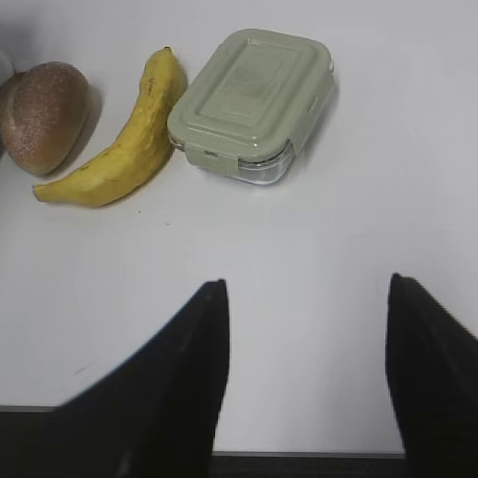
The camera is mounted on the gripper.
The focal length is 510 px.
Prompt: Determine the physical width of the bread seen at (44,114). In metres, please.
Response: That'd be about 0.094 metres.

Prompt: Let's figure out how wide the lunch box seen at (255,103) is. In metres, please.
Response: About 0.108 metres.

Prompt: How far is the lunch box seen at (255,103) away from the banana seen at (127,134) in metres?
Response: Looks like 0.110 metres.

